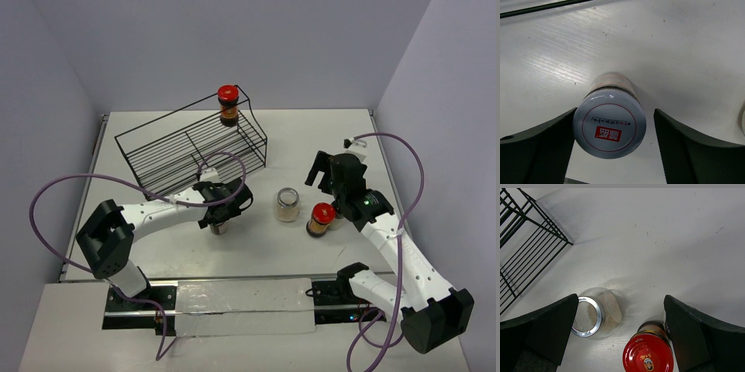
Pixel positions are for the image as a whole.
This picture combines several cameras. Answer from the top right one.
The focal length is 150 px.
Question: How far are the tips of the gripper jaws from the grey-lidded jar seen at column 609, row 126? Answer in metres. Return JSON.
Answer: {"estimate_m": 0.031}

